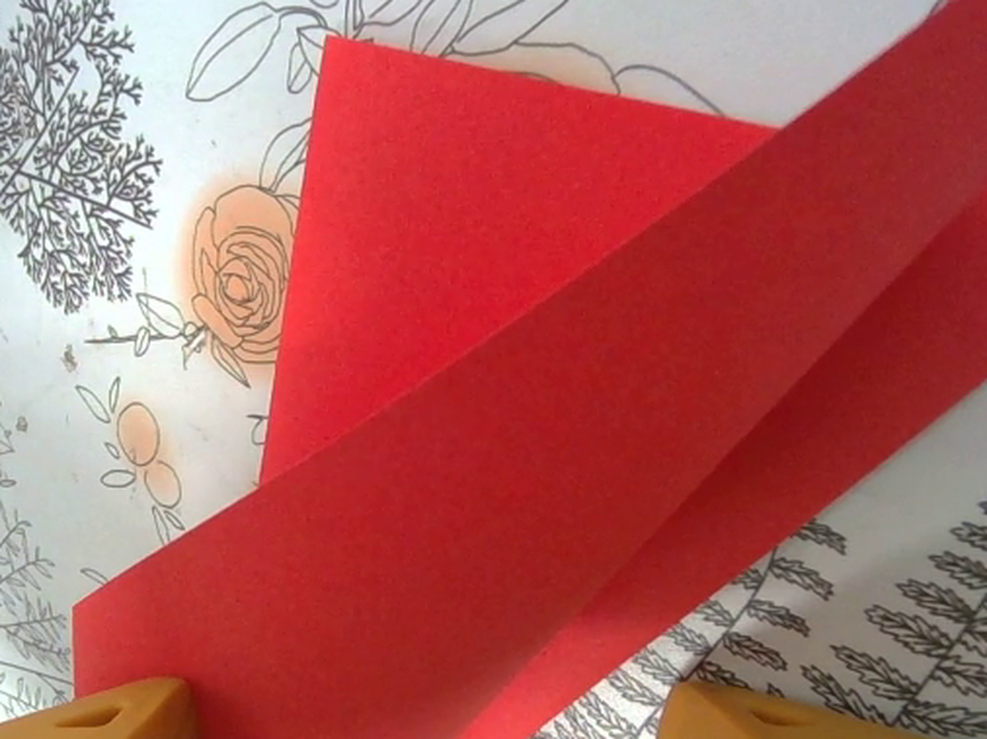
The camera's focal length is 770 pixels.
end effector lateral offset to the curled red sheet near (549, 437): right by 0.4 in
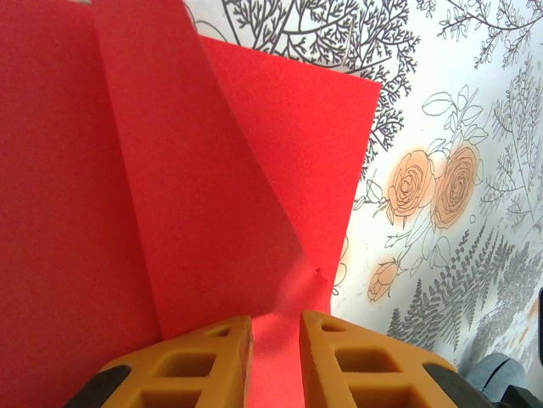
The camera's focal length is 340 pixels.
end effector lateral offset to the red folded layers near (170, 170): left by 0.8 in
